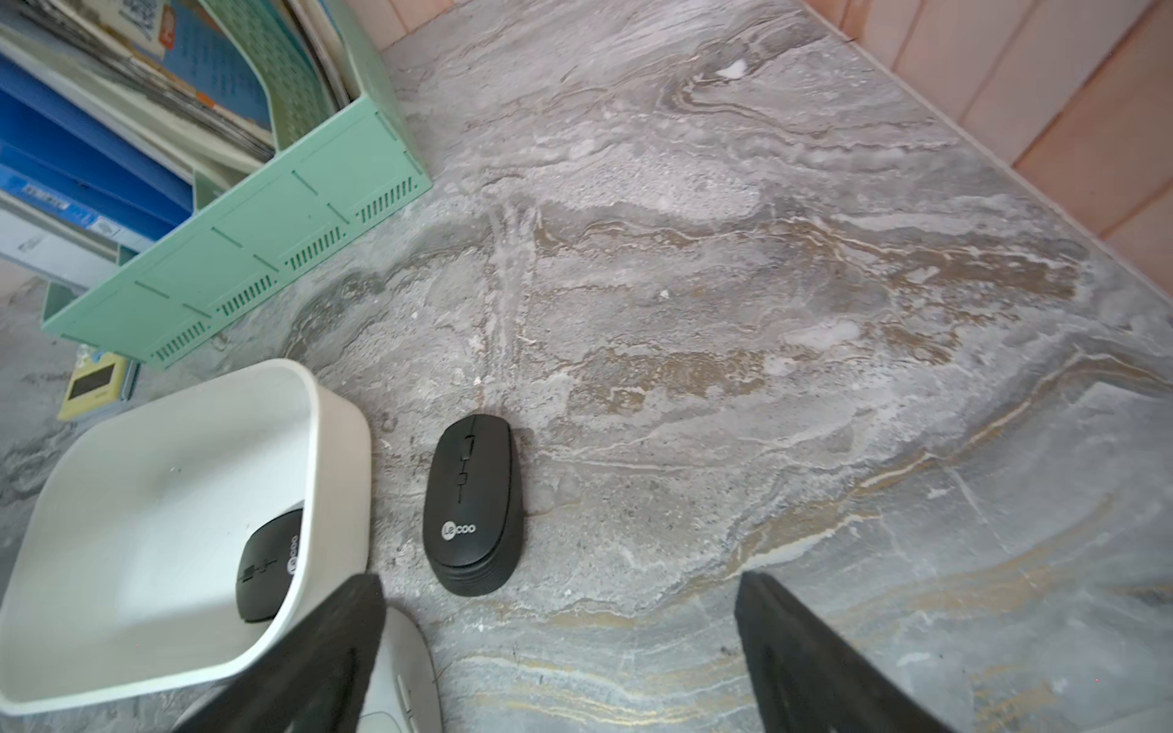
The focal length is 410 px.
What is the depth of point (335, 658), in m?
0.076
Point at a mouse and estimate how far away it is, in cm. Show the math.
Position in the image: (474, 477)
Endpoints: (424, 504), (522, 504)
Size in pixels = 522 − 424 = 98 px
True size ≈ 6.0 cm
Distance = focal length × true size ÷ size in pixels = 410 × 6.0 ÷ 98 = 25.1 cm
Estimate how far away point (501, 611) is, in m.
0.243
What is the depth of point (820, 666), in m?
0.066
